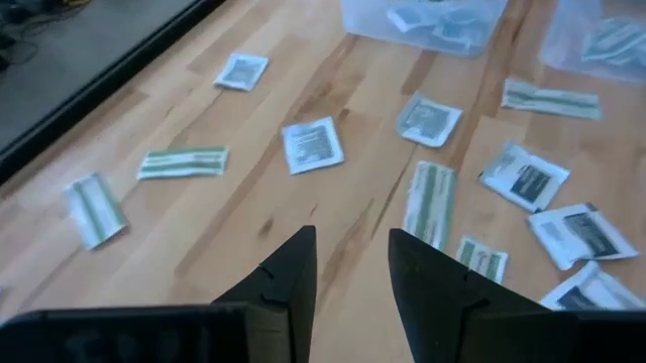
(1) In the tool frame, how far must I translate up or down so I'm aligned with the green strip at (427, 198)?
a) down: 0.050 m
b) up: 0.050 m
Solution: a) down: 0.050 m
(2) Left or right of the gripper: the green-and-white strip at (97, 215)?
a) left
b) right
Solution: a) left
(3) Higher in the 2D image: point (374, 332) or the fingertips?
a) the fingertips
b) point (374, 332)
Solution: a) the fingertips
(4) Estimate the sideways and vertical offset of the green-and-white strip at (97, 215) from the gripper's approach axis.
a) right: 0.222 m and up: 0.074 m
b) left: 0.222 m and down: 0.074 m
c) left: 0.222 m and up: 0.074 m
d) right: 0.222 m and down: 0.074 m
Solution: b) left: 0.222 m and down: 0.074 m
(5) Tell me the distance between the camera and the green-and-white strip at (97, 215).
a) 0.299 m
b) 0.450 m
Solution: a) 0.299 m
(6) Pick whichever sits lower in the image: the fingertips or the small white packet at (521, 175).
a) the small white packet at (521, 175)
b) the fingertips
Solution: b) the fingertips
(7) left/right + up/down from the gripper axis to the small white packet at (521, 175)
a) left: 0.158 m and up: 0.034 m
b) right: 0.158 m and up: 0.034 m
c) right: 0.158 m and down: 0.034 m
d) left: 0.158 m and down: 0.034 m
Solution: c) right: 0.158 m and down: 0.034 m
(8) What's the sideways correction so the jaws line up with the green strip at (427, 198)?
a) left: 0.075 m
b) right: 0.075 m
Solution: b) right: 0.075 m
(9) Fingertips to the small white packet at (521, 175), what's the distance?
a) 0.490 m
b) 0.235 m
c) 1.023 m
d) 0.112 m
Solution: b) 0.235 m
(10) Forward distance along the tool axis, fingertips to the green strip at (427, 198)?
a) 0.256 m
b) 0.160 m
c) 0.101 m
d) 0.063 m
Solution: b) 0.160 m
